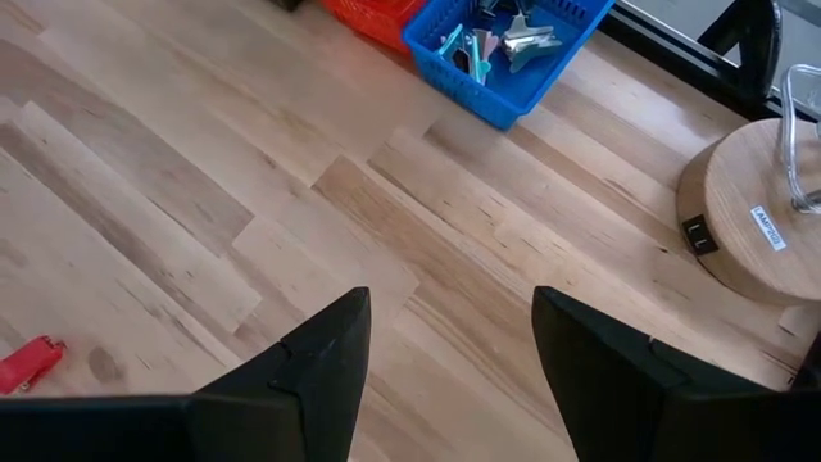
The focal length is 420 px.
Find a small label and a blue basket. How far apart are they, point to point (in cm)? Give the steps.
Small label: at (760, 213), depth ≈ 29.6 cm
Blue basket: at (500, 100), depth ≈ 29.4 cm
Difference across the image ≈ 20.4 cm
Depth difference = 29.6 − 29.4 = 0.2 cm
Distance = √(difference across the image² + depth difference²) = √(20.4² + 0.2²) = 20.4 cm
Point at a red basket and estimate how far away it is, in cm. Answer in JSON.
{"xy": [377, 18], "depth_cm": 31.8}
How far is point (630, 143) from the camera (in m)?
0.347
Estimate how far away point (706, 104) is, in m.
0.356
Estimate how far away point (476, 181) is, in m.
0.339
